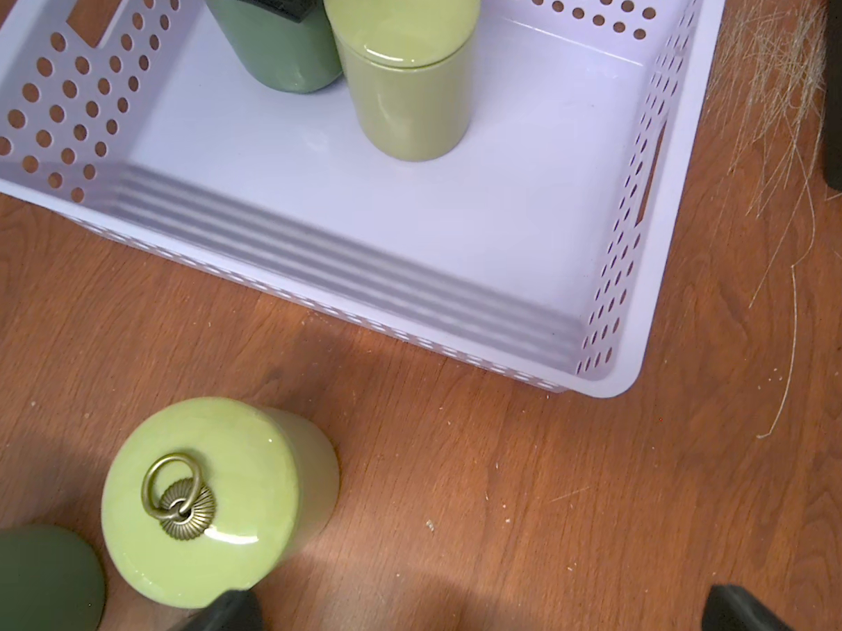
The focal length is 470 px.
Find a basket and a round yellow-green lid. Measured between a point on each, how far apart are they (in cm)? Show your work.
Basket: at (495, 253), depth ≈ 30.4 cm
Round yellow-green lid: at (407, 27), depth ≈ 23.1 cm
Difference in the image plane ≈ 10.0 cm
Depth difference = 30.4 − 23.1 = 7.3 cm
Straight-line distance = √(difference in the image plane² + depth difference²) = √(10.0² + 7.3²) = 12.4 cm
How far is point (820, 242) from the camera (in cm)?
32.3
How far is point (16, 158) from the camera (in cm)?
23.6
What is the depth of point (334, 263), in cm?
29.5
